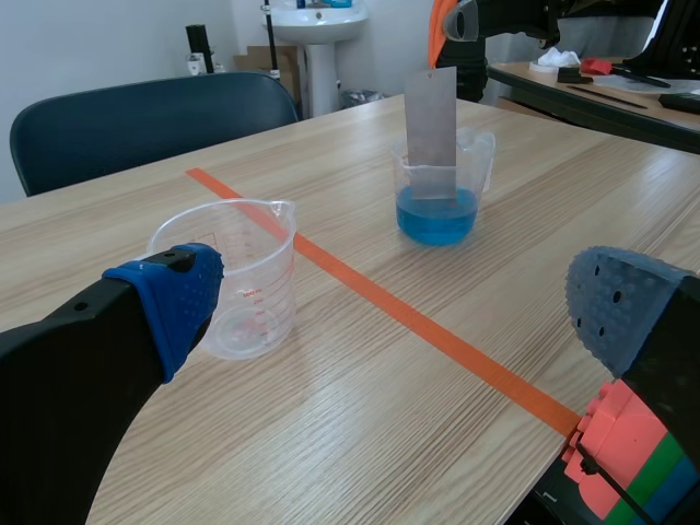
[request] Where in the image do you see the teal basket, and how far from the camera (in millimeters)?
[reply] not in frame
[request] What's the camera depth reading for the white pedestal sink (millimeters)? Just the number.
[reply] 2302
